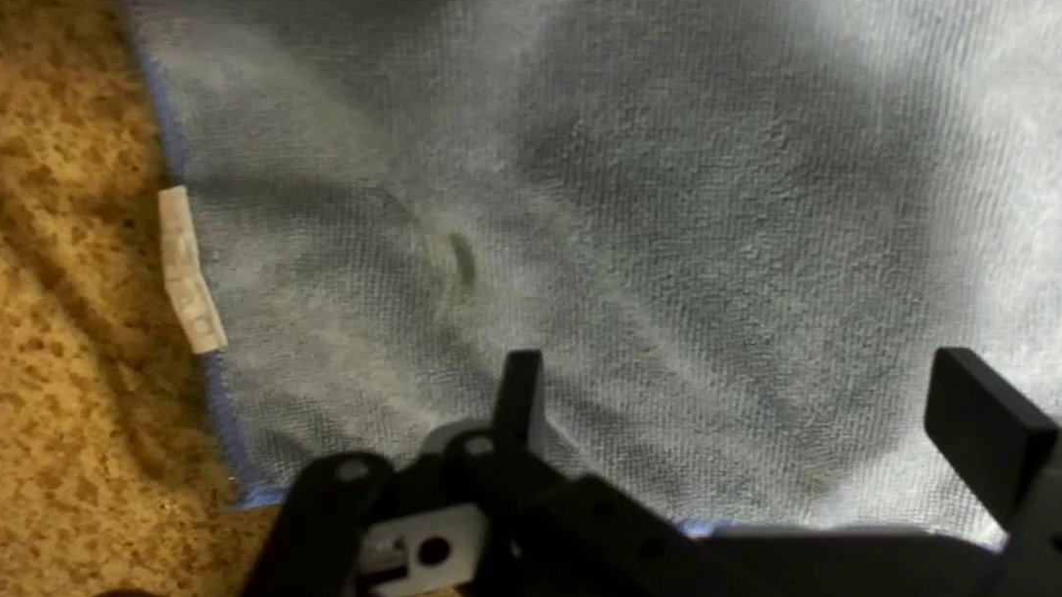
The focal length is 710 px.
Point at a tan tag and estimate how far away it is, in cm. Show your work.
Position in the image: (179, 249)
Edge pixels: (162, 191), (206, 352)
Apparent size = sqrt((206 - 162)^2 + (352 - 191)^2) = 167 px
True size: about 4.6 cm
Depth = focal length * true size / apparent size = 710 * 4.6 / 167 = 19.6 cm
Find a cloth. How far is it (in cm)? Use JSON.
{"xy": [734, 174], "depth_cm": 19.2}
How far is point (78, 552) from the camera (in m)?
0.24
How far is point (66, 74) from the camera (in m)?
0.20
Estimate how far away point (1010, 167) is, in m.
0.19
